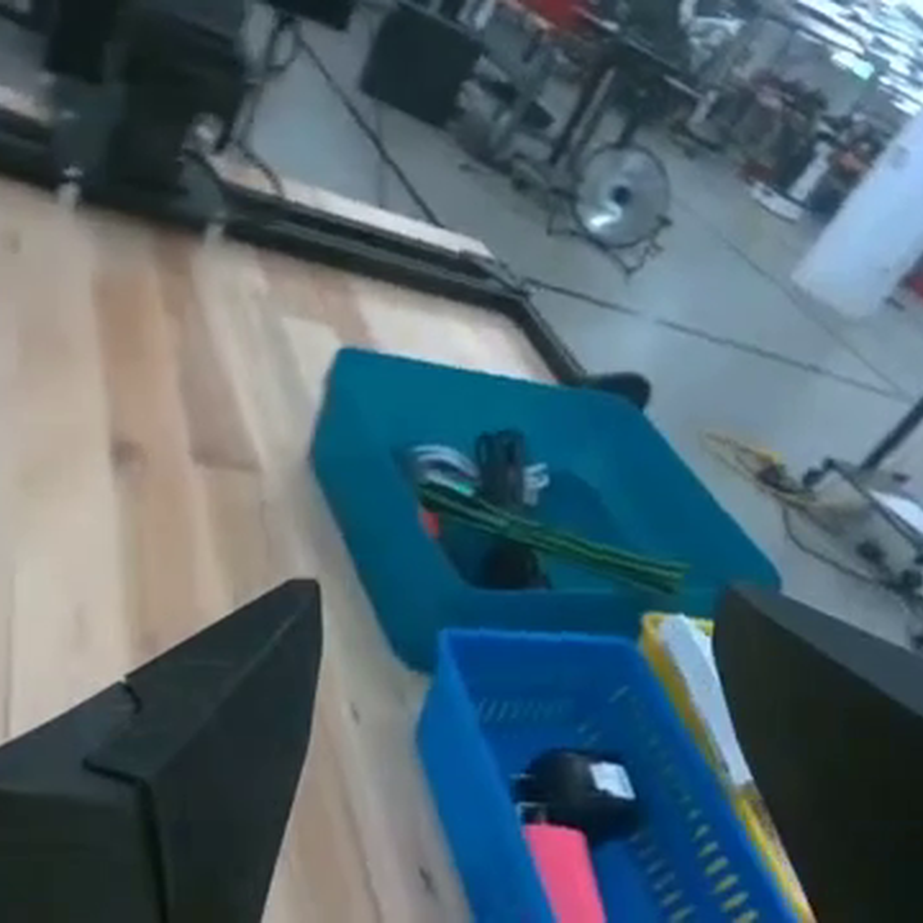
After going 7.9 centimetres forward, am I still short of the red charger block?
Answer: yes
What's the left-right and up-down distance between where the gripper is pointing and the red charger block in cm? Spell it out.
Answer: three centimetres to the right; nineteen centimetres down
